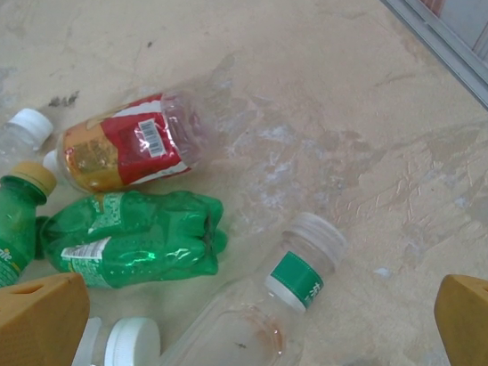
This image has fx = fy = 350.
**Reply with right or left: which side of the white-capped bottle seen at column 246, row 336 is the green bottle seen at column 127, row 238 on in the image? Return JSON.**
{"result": "left"}

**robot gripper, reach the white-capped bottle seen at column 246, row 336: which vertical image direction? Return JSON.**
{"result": "down"}

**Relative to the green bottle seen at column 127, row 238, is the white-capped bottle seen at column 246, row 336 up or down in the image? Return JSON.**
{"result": "down"}

